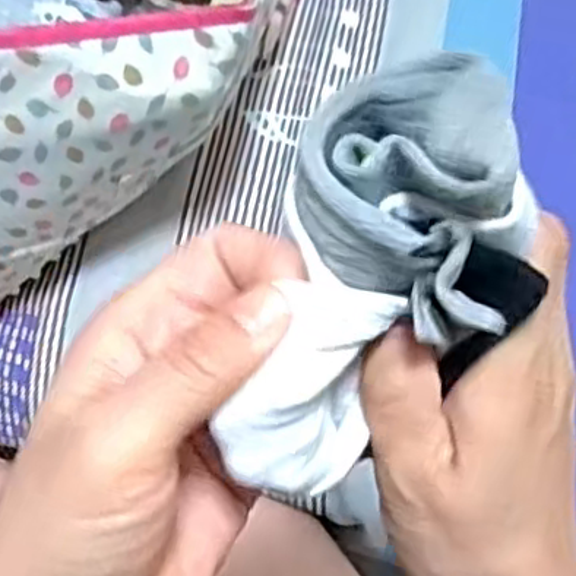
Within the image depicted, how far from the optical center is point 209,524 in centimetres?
24.4

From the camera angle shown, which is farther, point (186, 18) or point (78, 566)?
point (186, 18)

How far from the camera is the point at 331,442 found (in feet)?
0.818

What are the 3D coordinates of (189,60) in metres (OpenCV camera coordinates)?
(-0.053, -0.123, 0.518)

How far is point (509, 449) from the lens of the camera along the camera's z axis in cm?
24.2

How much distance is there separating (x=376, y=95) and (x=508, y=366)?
0.260 feet

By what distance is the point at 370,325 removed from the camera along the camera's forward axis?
231 millimetres

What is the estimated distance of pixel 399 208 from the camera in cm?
23.6

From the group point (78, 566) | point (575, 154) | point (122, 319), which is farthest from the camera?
point (575, 154)

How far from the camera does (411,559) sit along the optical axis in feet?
0.824

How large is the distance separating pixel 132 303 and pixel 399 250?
0.067m

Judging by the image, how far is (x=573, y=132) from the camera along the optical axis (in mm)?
715

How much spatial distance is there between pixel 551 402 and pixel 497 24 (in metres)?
0.581

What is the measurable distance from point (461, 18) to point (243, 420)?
2.040 feet

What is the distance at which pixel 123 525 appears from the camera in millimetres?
200

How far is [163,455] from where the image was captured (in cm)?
20.4

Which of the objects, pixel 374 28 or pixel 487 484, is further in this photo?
pixel 374 28

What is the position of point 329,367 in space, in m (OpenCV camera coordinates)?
(0.010, 0.019, 0.224)

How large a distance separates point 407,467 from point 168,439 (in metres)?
0.071

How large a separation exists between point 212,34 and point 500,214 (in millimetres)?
330

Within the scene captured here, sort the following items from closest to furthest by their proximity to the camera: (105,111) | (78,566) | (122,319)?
1. (78,566)
2. (122,319)
3. (105,111)

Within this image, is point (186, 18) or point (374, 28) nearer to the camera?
point (186, 18)

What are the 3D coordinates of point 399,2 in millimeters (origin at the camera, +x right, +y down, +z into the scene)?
(90, -229, 757)
